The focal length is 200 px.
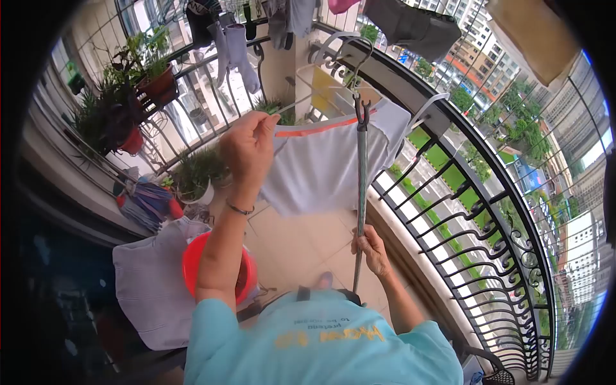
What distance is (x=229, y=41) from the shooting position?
47.9 cm

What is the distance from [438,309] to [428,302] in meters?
0.12

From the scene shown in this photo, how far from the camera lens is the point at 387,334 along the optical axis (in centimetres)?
26.1

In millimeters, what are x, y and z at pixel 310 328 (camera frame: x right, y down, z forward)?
(-11, 196, 250)

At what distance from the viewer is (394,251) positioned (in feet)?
4.53

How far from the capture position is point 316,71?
0.74 meters

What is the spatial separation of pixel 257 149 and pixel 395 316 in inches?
19.21

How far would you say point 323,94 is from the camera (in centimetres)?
79.4

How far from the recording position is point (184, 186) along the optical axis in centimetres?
129.6

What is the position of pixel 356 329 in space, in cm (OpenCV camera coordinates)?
(5.7, 19.4, 24.0)

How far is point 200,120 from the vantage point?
121.5 cm

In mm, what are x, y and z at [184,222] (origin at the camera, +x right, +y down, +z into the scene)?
(-693, 129, 850)

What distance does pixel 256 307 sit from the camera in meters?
0.77

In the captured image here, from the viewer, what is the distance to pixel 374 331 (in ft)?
0.77
